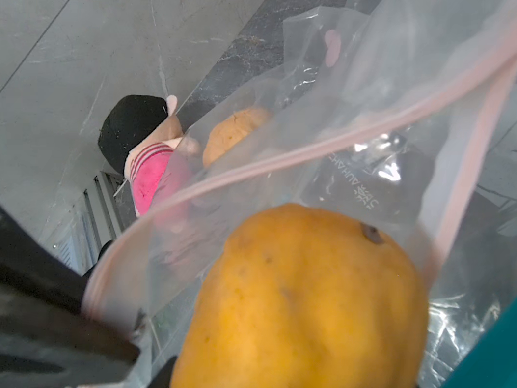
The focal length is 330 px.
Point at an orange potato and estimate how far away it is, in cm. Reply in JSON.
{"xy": [293, 336], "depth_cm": 6.3}
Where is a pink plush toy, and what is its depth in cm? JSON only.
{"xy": [149, 174], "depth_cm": 37.7}
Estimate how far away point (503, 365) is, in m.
0.120
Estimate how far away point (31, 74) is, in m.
0.467
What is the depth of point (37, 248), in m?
0.083
